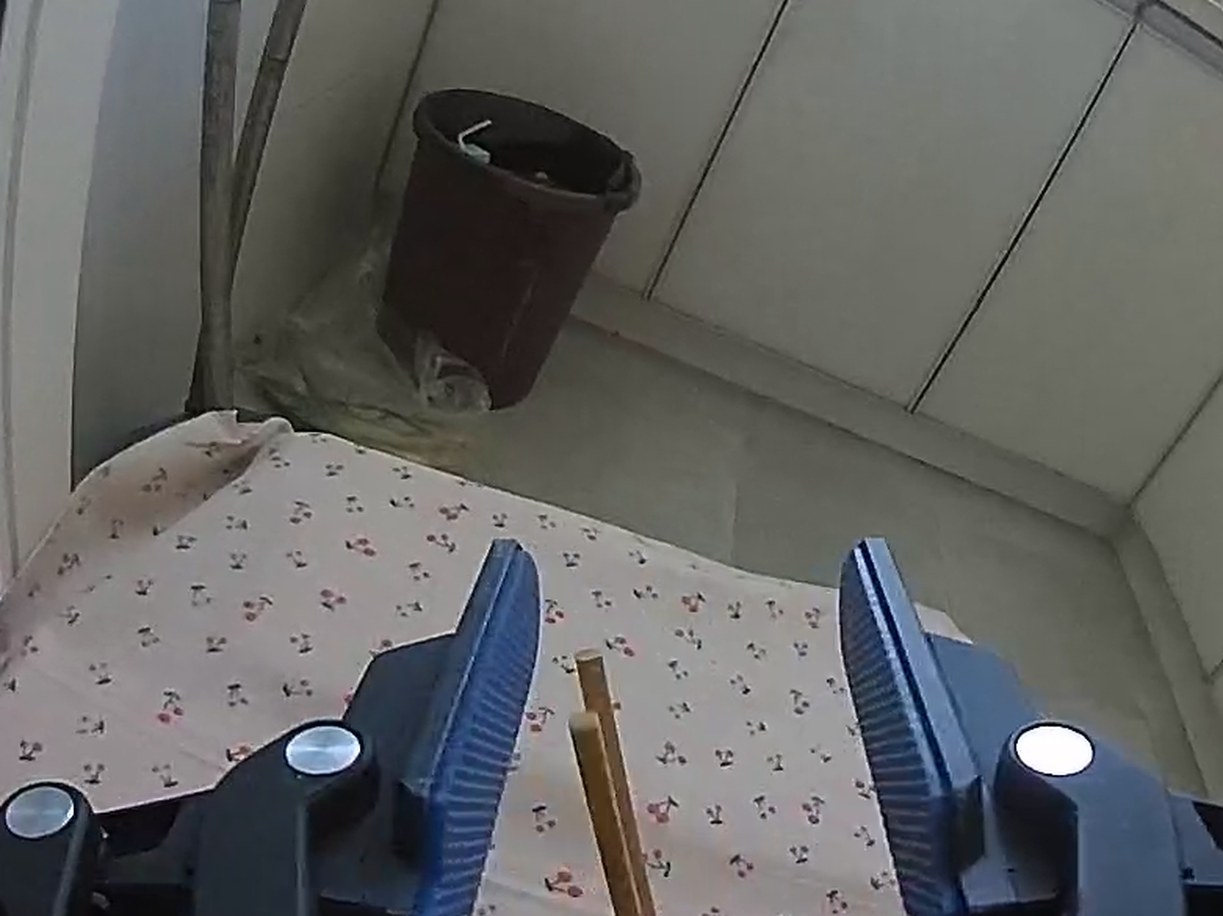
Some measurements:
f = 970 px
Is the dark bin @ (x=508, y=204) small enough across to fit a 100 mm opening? nope
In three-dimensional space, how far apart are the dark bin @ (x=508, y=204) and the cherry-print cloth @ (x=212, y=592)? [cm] approx. 57.6 cm
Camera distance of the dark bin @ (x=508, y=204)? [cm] approx. 94.2 cm
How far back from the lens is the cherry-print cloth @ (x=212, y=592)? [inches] approx. 16.9 in
